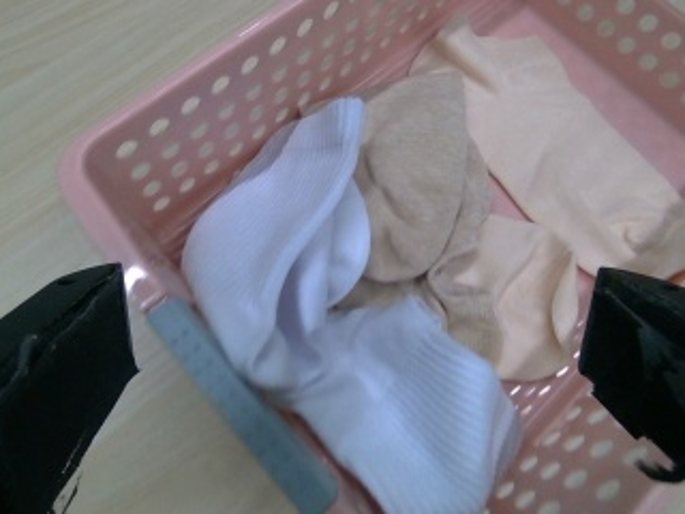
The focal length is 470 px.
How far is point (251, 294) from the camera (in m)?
0.170
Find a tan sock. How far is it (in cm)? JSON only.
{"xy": [579, 178], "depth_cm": 25.3}
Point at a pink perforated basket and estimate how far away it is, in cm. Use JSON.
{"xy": [677, 91], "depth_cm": 25.5}
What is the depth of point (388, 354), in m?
0.184
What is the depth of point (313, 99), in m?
0.246
